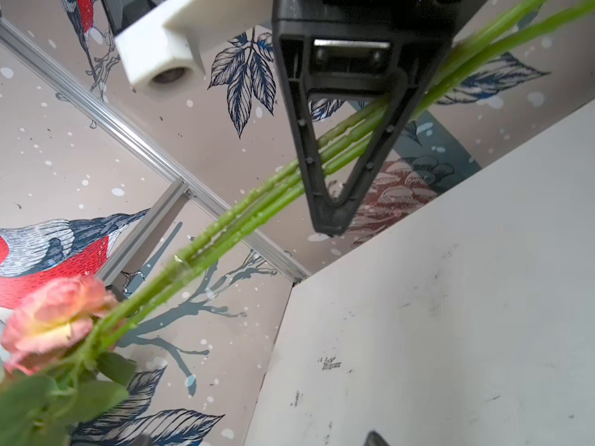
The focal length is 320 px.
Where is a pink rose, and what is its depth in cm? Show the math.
Position in the image: (52, 321)
Edges: (28, 294), (71, 346)
Size in the image = √((71 − 28)² + (346 − 294)²) = 67 px
Actual size ≈ 4.4 cm
Depth = focal length × actual size / size in the image = 320 × 4.4 / 67 = 21.0 cm
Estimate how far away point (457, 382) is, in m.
0.361
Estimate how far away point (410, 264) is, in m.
0.548
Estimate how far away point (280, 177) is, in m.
0.153
